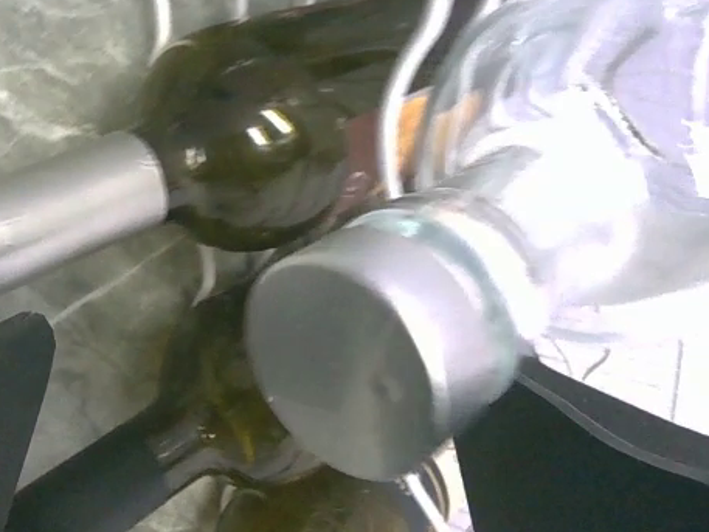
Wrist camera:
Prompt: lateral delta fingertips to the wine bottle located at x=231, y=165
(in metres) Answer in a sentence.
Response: I'd say 0.004 m left.

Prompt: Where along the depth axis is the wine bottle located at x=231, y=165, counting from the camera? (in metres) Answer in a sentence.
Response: It's roughly 0.196 m from the lens.

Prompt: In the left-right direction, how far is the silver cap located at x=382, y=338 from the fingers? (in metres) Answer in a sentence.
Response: My estimate is 0.022 m right.

